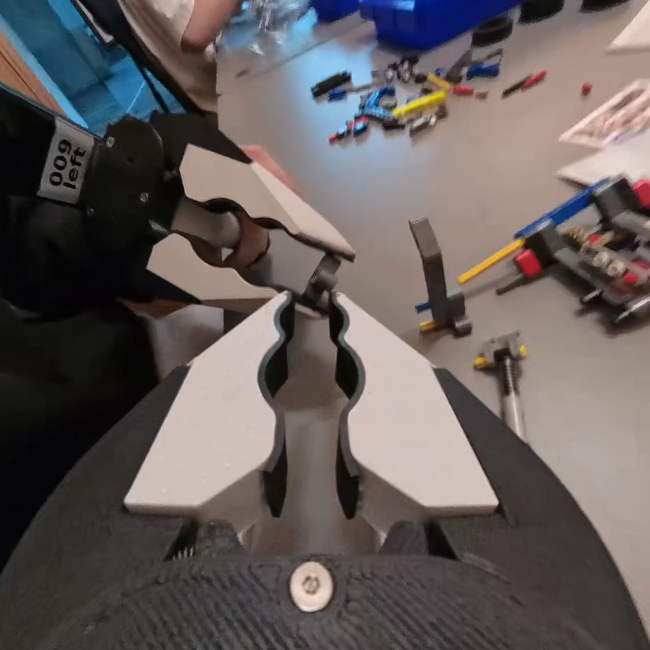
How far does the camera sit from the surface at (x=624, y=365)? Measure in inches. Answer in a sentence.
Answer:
The z-distance from the camera to the surface at (x=624, y=365) is 6.6 inches.
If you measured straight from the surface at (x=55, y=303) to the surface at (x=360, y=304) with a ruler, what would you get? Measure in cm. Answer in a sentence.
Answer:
From the surface at (x=55, y=303) to the surface at (x=360, y=304) it is 25.4 centimetres.
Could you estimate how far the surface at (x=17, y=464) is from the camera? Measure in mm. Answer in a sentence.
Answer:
From the lens, the surface at (x=17, y=464) is about 190 millimetres away.
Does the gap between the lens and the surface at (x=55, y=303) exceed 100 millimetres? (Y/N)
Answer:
Y
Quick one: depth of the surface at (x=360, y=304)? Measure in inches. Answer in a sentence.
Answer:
Measured from the camera, the surface at (x=360, y=304) is 9.5 inches away.
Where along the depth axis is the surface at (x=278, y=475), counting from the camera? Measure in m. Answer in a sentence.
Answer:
The range from the camera to the surface at (x=278, y=475) is 0.075 metres.
